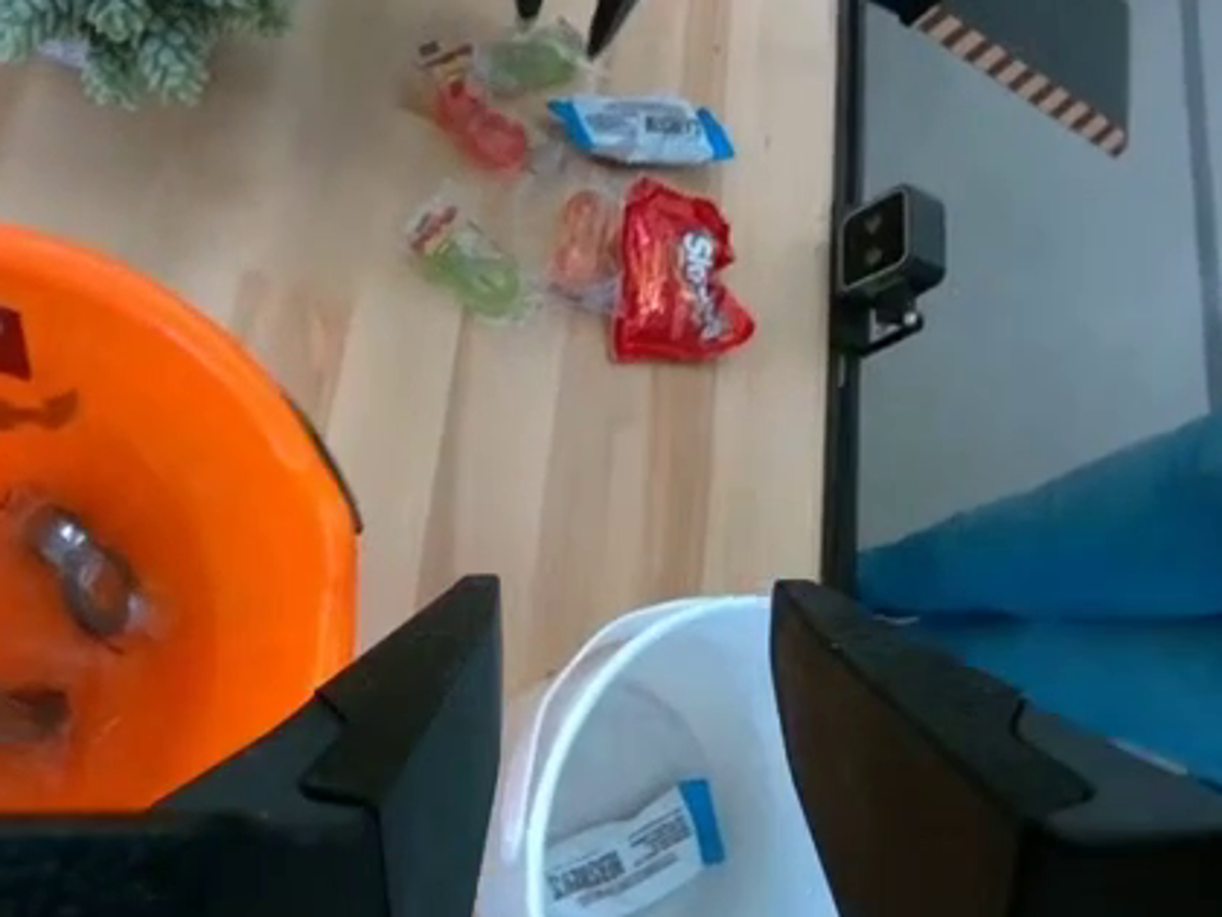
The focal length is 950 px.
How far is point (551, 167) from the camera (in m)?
0.42
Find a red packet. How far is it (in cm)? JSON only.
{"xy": [679, 324], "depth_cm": 41.7}
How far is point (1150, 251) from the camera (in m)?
2.13
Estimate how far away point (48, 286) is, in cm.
20.5
